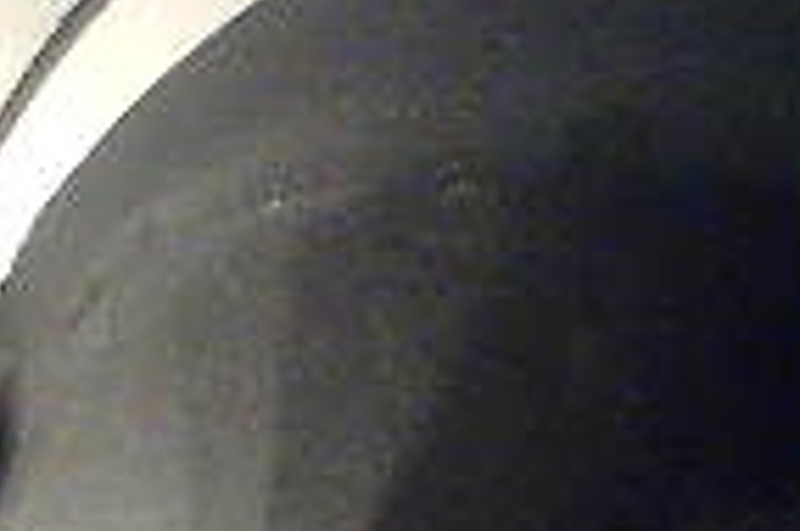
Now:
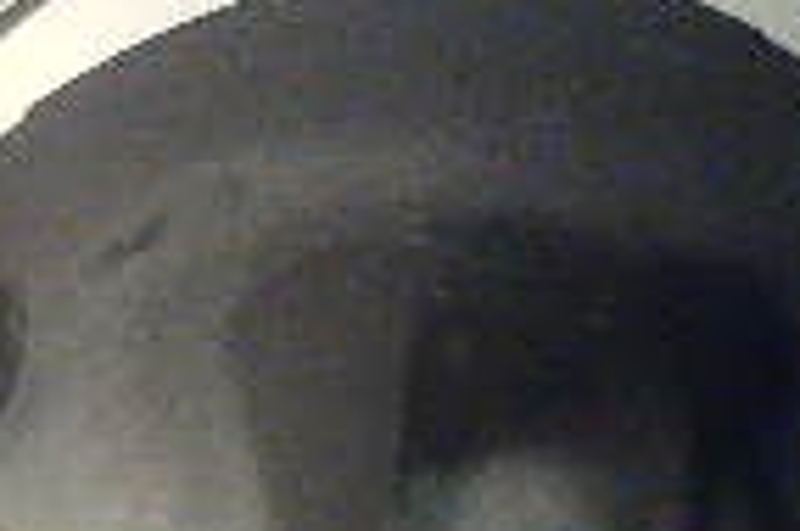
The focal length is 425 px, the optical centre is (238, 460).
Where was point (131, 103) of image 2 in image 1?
[96, 187]
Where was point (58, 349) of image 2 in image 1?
[38, 410]
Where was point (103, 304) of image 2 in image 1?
[67, 362]
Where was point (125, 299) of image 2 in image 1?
[80, 352]
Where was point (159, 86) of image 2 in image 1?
[115, 165]
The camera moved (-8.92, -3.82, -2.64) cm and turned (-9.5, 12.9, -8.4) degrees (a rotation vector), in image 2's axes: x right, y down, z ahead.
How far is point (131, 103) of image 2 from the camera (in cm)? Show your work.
Same point in image 1: (96, 187)
Lens distortion: too large to triangulate
Estimated depth ≈ 36.7 cm
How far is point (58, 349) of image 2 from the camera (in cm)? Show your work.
Same point in image 1: (38, 410)
Lens distortion: too large to triangulate
Estimated depth ≈ 30.4 cm
